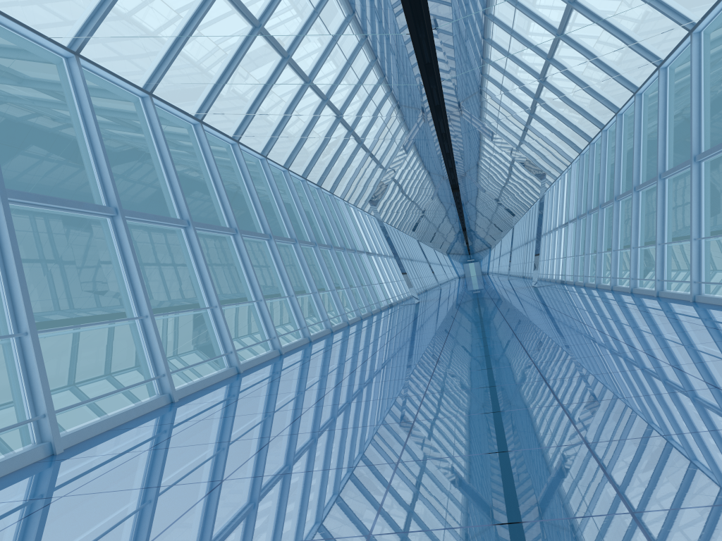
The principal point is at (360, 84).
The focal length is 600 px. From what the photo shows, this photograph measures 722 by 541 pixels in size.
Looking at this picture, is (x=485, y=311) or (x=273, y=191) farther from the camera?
(x=273, y=191)

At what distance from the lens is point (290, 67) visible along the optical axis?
8244 mm

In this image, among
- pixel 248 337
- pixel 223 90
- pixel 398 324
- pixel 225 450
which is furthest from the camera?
pixel 248 337

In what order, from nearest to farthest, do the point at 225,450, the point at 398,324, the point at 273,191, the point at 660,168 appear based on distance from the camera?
the point at 225,450 < the point at 660,168 < the point at 398,324 < the point at 273,191

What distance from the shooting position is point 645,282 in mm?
23941

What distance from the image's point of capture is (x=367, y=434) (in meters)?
3.98

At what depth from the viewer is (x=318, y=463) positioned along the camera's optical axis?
11.4 feet

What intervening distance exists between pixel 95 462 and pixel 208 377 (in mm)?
3601

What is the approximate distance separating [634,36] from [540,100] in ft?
8.18

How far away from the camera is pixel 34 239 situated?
4072 centimetres

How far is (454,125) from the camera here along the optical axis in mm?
11359

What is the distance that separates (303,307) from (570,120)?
16.3 m

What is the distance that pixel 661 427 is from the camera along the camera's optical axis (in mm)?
3251

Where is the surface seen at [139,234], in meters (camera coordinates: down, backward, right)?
(8.99, -35.68, -13.21)

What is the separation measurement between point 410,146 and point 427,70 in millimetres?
5029

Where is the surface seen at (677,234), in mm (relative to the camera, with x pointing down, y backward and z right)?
(6089, -24278, 12861)

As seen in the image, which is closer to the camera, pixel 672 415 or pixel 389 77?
pixel 672 415

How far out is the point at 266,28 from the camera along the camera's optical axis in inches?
270

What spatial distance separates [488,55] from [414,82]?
1104 millimetres

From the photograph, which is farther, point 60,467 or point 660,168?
point 660,168

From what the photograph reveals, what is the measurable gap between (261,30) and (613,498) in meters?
5.53

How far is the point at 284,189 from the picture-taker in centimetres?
3252

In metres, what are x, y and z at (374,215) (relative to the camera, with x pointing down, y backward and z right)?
(5.52, -25.22, 0.58)
